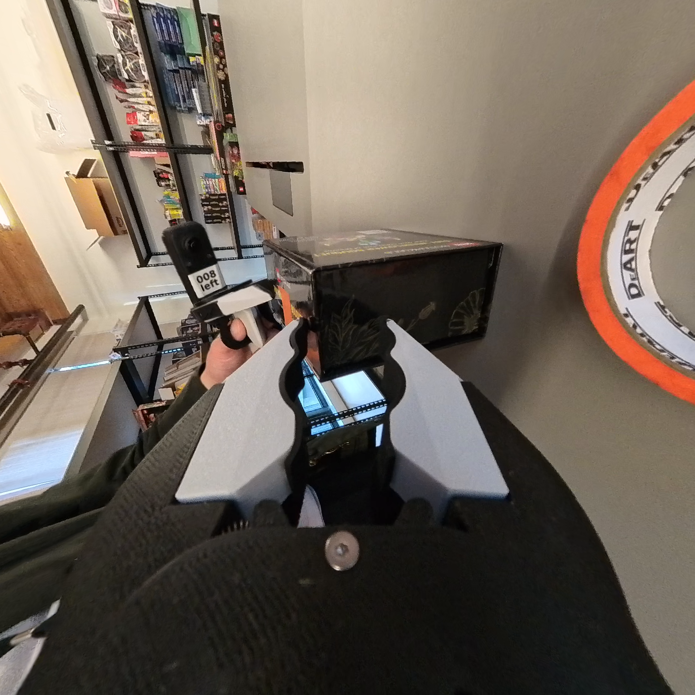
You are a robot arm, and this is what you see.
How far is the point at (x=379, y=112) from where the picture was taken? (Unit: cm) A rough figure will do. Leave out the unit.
24
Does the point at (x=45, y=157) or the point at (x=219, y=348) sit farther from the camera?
point at (x=45, y=157)
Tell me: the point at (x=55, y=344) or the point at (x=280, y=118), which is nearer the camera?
point at (x=280, y=118)
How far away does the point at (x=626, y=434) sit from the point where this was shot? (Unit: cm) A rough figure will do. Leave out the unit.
12
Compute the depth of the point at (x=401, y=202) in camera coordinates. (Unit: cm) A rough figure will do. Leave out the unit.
24
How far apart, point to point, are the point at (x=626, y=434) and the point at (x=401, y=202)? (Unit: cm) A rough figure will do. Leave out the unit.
20
